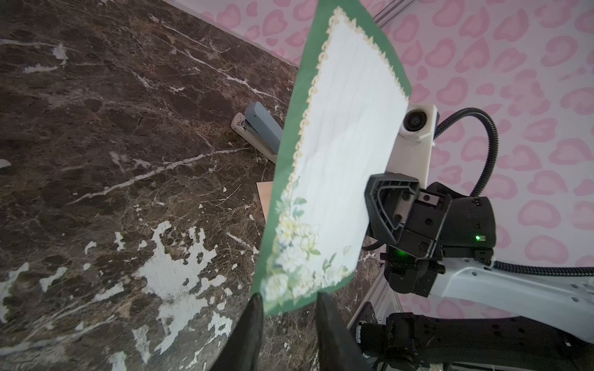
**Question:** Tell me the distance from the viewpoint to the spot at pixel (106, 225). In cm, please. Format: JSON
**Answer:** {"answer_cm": 23.6}

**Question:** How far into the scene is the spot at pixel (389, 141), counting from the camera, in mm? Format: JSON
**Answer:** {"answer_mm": 174}

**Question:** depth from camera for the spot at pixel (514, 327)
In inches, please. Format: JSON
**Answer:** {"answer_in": 12.7}

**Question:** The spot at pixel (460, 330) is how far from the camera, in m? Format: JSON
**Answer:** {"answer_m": 0.364}

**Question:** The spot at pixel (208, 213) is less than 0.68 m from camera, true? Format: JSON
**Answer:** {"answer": true}

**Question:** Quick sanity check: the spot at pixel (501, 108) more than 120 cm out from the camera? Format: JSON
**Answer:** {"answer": false}

